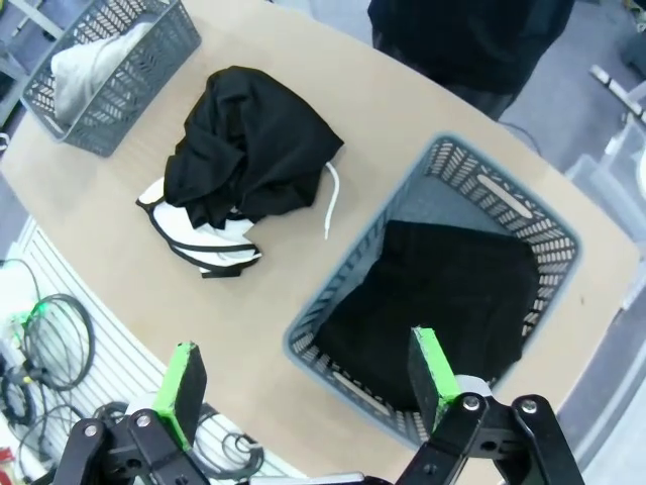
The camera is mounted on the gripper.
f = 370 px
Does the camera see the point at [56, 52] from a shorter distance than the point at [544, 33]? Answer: no
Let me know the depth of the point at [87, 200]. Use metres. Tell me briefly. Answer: Around 0.561 m.
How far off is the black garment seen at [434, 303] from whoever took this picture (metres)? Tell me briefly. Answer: About 0.403 m from the camera.
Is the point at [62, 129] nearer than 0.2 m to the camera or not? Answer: no
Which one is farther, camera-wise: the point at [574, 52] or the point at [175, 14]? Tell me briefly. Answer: The point at [574, 52].
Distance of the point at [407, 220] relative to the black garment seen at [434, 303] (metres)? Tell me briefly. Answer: They're about 0.135 m apart.
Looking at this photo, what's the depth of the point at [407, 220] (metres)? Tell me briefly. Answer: Around 0.491 m.
